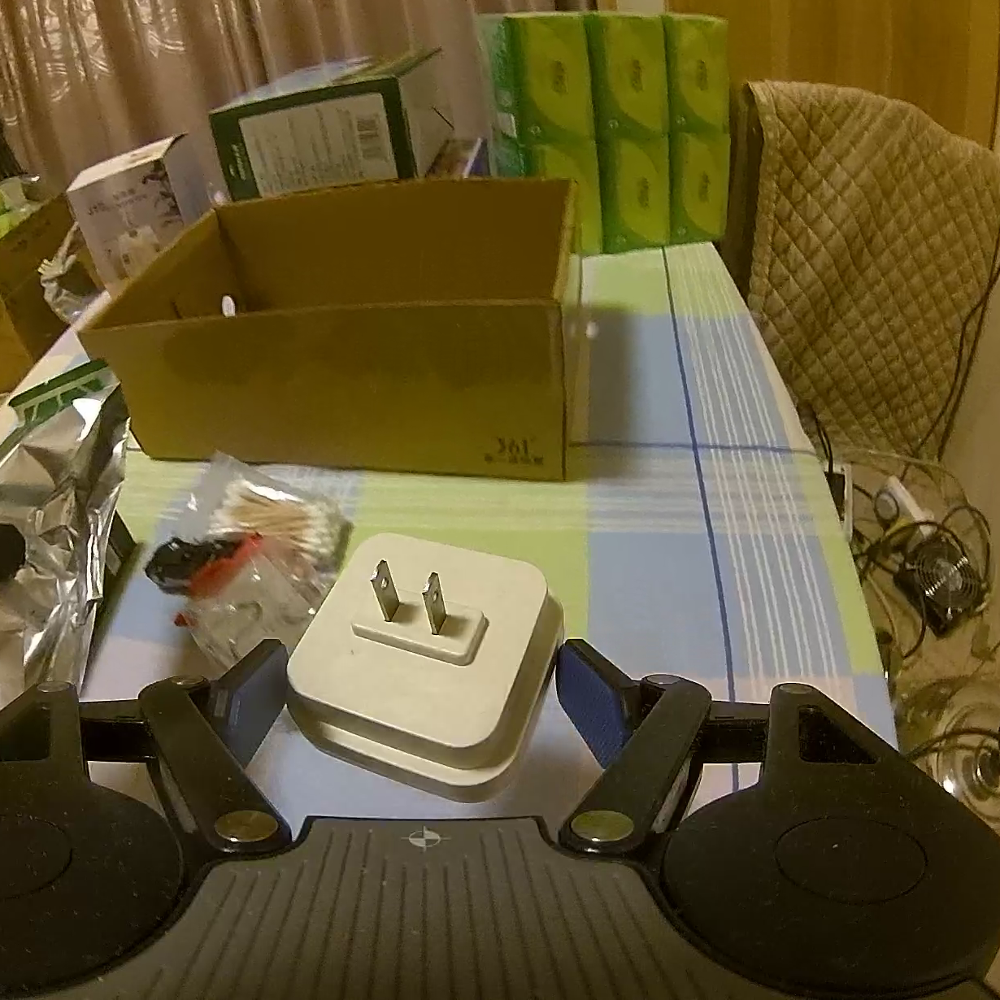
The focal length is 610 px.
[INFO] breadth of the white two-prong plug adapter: 5.5 centimetres
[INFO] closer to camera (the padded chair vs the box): the box
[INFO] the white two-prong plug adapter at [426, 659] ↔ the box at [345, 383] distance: 25.9 centimetres
